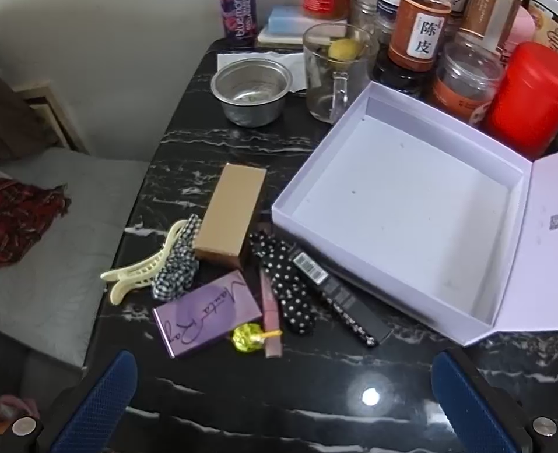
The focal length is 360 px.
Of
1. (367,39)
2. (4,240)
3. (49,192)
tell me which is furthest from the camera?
(49,192)

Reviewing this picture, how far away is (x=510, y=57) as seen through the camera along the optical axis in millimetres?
331

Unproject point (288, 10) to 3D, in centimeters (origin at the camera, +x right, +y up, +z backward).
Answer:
(1.4, 33.9, -49.0)

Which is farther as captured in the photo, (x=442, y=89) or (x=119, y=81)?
(x=119, y=81)

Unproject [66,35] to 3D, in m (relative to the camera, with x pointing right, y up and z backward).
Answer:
(-0.441, 0.404, -0.577)

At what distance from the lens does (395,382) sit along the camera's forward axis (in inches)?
11.30

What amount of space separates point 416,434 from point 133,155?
0.906 m

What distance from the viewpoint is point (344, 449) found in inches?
10.22

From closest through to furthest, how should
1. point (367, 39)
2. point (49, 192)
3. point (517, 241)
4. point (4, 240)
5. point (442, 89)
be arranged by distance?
1. point (517, 241)
2. point (442, 89)
3. point (367, 39)
4. point (4, 240)
5. point (49, 192)

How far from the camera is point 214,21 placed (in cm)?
54.8

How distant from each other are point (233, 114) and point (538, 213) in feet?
1.163

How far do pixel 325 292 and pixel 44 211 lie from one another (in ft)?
2.355

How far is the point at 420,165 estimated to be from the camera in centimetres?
40.1

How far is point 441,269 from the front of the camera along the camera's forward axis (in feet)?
1.102

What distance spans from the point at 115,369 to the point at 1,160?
2.796 ft

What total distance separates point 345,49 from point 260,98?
135mm

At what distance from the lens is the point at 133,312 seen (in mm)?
326

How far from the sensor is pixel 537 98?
31.2 cm

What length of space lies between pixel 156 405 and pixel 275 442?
0.364ft

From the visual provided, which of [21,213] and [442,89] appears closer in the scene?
[442,89]

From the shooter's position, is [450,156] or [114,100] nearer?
[450,156]

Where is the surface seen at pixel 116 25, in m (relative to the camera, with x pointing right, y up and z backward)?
(-0.312, 0.389, -0.563)

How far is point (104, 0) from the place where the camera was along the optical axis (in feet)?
1.679
